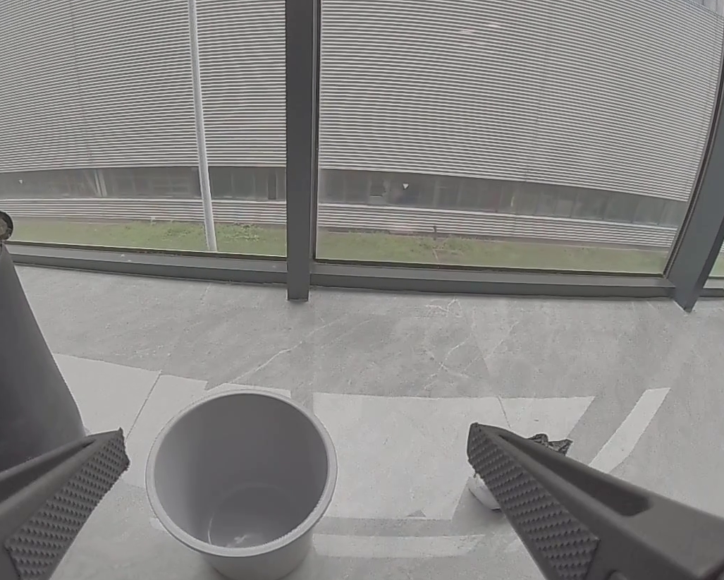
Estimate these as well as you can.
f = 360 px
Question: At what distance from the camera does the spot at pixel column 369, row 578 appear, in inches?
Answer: 19.7 in

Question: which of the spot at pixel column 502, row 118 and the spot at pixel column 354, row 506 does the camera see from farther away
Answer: The spot at pixel column 502, row 118

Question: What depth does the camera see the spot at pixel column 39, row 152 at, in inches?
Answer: 34.6 in

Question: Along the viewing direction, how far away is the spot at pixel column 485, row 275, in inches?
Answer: 46.4 in

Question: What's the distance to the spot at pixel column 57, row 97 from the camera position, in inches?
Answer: 31.2 in

